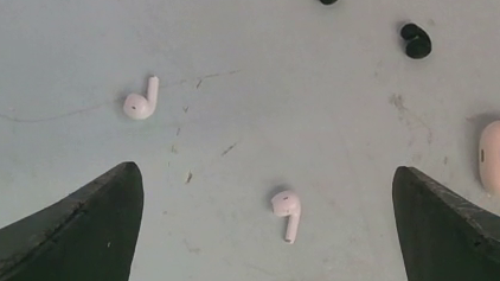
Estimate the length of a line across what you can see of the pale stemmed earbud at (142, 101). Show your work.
Real size ≈ 2.7 cm
Endpoints: (128, 116), (158, 86)
Apparent size = √((158 − 128)² + (116 − 86)²) = 42 px
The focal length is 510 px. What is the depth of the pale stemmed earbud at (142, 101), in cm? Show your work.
Distance = focal length × real size ÷ apparent size = 510 × 2.7 ÷ 42 = 32.8 cm
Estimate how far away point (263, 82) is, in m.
0.34
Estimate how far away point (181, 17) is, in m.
0.34
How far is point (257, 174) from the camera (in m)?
0.33
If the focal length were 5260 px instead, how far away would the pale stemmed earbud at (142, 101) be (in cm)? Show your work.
Distance = focal length × real size ÷ apparent size = 5260 × 2.7 ÷ 42 = 338.1 cm
